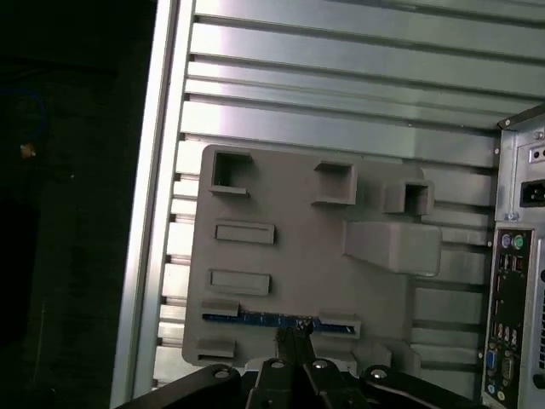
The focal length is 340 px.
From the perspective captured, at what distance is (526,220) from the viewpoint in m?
0.306

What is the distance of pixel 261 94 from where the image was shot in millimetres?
334

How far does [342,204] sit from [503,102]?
0.701ft

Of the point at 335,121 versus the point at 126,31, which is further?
the point at 126,31

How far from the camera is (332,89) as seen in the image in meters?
0.337

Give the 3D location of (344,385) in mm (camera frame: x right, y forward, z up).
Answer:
(21, 98, -52)

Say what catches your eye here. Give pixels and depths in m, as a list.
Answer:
- grey holder (289, 256): 0.322 m

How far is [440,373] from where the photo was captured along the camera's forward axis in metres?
0.331

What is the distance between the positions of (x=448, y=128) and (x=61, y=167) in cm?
120.7

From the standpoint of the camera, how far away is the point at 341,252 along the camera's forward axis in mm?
324

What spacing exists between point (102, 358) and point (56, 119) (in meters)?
0.828

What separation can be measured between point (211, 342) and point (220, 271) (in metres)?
0.066

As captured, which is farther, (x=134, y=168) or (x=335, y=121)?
(x=134, y=168)

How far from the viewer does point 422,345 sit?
332 millimetres

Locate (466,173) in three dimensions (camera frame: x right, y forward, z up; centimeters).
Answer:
(19.8, 33.9, 3.6)

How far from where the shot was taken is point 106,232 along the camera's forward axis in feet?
3.734

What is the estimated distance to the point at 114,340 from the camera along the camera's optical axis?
112.2 cm

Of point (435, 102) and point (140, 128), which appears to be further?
point (140, 128)
